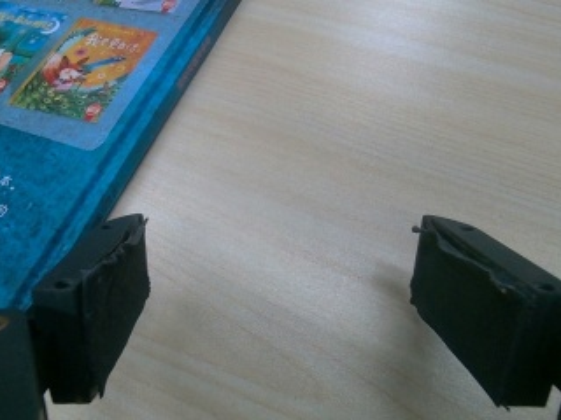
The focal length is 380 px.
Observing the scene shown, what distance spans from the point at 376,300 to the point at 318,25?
4.89 inches

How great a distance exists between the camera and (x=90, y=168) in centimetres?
13.7

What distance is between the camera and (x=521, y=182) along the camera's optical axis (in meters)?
0.138

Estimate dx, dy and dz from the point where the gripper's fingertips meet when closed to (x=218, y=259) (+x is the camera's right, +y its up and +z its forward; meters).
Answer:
(-0.019, -0.010, 0.013)

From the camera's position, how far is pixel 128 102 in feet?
0.493

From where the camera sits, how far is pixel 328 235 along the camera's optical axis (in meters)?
0.129

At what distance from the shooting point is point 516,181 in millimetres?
138

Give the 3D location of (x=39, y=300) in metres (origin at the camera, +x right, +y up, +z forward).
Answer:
(-0.038, -0.014, 0.057)

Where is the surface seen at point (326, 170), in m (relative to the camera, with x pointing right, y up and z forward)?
(0.016, 0.014, 0.140)

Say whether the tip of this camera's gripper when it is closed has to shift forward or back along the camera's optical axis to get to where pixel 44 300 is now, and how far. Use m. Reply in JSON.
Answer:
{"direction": "back", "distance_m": 0.055}

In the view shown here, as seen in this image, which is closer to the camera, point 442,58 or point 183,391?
point 183,391

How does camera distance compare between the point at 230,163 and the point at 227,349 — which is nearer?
the point at 227,349

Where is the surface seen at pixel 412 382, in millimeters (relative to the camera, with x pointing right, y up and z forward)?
(37, -48, 110)

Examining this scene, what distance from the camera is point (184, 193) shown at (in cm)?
13.7

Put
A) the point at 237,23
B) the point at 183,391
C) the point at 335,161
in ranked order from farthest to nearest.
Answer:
the point at 237,23, the point at 335,161, the point at 183,391

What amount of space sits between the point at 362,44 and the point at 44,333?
0.160 m

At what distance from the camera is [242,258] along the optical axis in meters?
0.126

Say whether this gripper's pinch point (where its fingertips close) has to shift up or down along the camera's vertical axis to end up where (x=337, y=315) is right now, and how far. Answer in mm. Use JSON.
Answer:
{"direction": "down", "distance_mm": 26}

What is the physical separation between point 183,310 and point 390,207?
0.077m

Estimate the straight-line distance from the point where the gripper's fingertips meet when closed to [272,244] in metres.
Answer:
0.016

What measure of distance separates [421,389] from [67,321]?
0.310 ft

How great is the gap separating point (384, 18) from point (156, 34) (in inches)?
4.05

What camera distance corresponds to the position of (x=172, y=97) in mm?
153

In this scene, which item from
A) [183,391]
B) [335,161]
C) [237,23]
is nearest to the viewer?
[183,391]

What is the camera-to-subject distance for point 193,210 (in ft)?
0.438

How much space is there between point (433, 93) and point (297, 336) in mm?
108

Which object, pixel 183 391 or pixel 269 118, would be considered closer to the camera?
pixel 183 391
